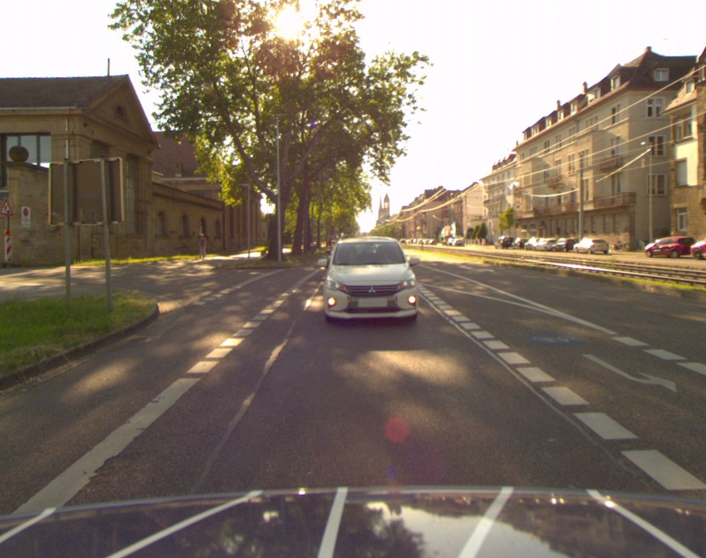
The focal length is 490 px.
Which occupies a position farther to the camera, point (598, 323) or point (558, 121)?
point (558, 121)

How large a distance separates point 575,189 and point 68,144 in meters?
53.8

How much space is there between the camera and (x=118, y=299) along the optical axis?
1122cm

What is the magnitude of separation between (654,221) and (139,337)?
40.4m

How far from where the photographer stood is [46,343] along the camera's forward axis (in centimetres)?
694

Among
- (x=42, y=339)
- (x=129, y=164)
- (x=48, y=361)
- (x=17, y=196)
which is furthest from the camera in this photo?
(x=129, y=164)

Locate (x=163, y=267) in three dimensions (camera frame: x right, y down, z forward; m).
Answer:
(-9.11, -0.59, 22.98)

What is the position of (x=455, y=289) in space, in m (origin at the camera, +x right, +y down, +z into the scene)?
(2.86, 0.27, 14.05)

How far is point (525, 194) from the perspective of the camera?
72.1m

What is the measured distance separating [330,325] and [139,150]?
93.8 ft

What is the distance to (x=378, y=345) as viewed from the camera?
24.2ft

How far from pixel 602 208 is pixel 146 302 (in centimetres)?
5163

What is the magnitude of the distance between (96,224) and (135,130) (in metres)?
25.1

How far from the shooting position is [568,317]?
30.7 feet

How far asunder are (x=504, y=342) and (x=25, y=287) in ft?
43.8

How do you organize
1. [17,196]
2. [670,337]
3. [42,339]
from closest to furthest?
1. [42,339]
2. [670,337]
3. [17,196]

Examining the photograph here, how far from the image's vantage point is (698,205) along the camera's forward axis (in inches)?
1483

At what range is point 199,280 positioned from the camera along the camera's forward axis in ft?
57.5

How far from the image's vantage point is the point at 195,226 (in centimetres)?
4332

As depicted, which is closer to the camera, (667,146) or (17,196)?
(17,196)

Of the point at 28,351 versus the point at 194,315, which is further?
the point at 194,315

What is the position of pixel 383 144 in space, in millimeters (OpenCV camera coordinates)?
(2244, -10632, 37696)

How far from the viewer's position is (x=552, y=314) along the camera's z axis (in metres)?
9.71
